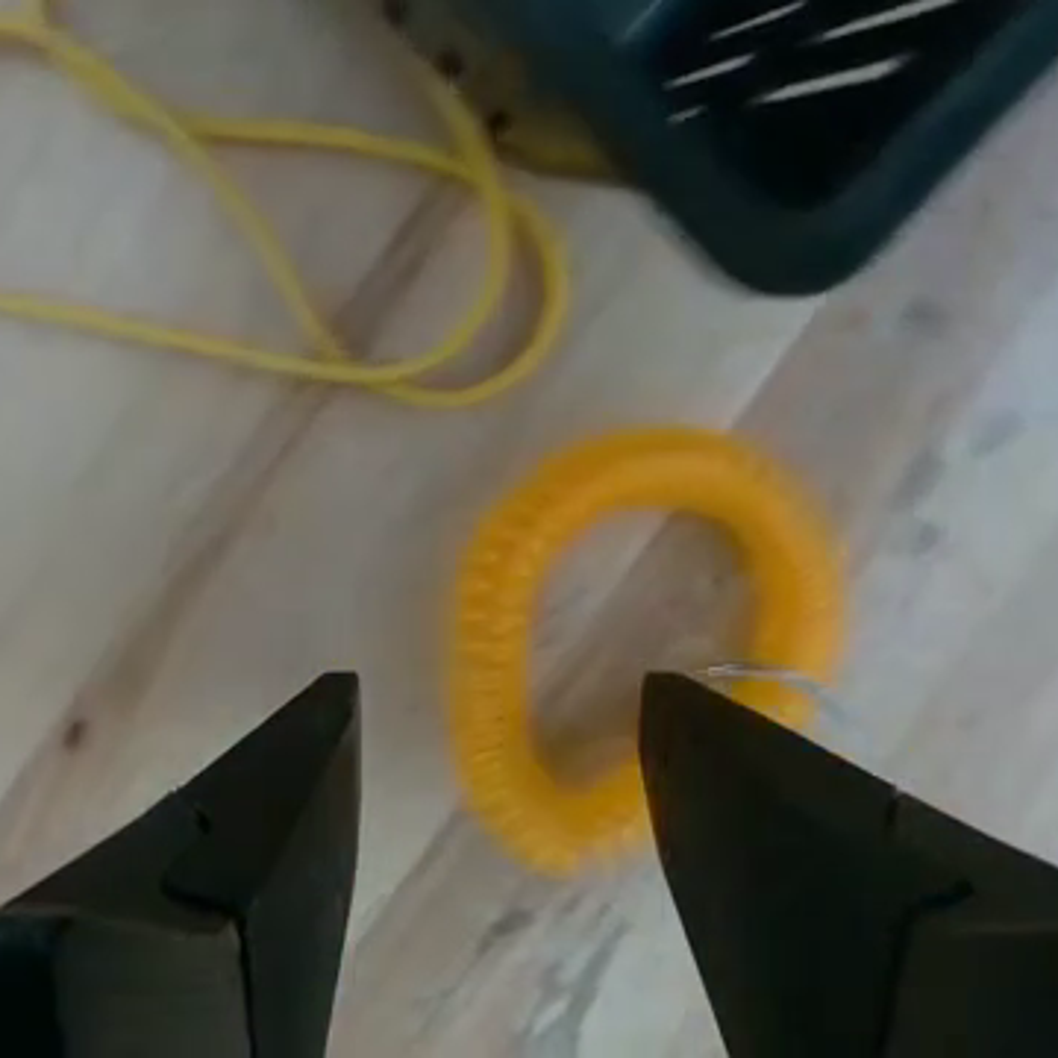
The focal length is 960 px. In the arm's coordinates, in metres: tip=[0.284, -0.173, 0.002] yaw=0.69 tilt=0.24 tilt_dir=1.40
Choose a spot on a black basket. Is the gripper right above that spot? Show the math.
Black basket: at (786, 116)
Where the gripper would land: (492, 696)
Offset right in the image ≈ 0.006 m
Offset up in the image ≈ 0.055 m
Image right, in the arm's axes = (cos(yaw), sin(yaw)) = (cos(0.69), sin(0.69)) = (0.771, 0.637)
Image up, in the arm's axes = (-sin(yaw), cos(yaw)) = (-0.637, 0.771)
Move = offset right × image right + offset up × image up = 0.006 × (0.771, 0.637) + 0.055 × (-0.637, 0.771) = (-0.030, 0.046) m
New position = tip + move = (0.284, -0.173) + (-0.030, 0.046) = (0.254, -0.127) m
Length of the move = √((-0.030)² + 0.046²) = 0.055 m
Lined up (within 0.02 m)? 0.055 ≥ 0.02, so no
